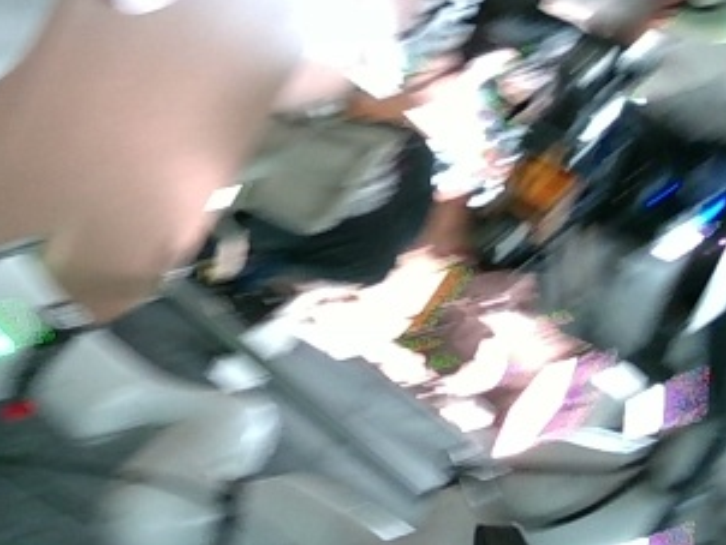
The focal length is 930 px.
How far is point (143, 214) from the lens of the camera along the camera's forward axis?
145.5 centimetres

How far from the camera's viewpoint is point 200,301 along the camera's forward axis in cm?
177.3

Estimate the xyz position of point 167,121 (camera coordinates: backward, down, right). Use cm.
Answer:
(-129.7, -21.6, -27.9)

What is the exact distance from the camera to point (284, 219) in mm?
2419

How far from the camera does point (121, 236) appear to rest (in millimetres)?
1433

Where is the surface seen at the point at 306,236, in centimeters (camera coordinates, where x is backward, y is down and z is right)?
(-248.6, -9.8, -15.3)

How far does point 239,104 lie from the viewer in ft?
4.963

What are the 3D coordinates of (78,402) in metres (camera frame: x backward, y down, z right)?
(-1.071, 0.151, -0.332)

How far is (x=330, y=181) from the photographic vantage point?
7.819ft

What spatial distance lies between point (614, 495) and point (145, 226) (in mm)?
939

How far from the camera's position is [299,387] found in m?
1.737

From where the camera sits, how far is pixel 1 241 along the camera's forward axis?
109.4 cm

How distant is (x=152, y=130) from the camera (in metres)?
1.273
